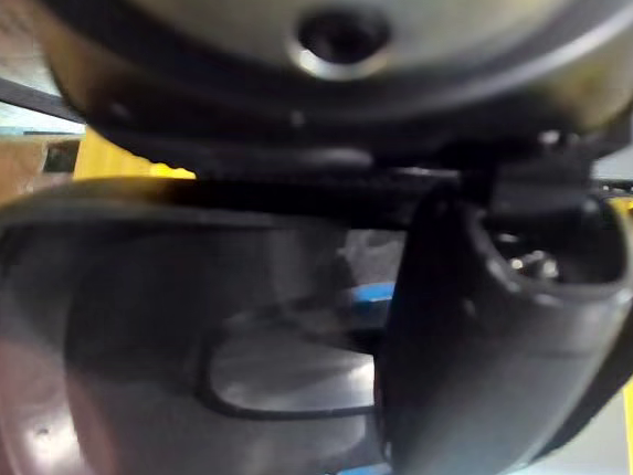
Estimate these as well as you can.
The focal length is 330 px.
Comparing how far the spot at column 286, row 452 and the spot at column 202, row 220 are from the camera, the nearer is the spot at column 202, row 220.
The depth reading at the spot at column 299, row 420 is 11.0 centimetres.
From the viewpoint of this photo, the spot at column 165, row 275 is 9.6 centimetres away.
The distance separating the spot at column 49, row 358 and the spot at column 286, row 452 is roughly 8.1 centimetres.
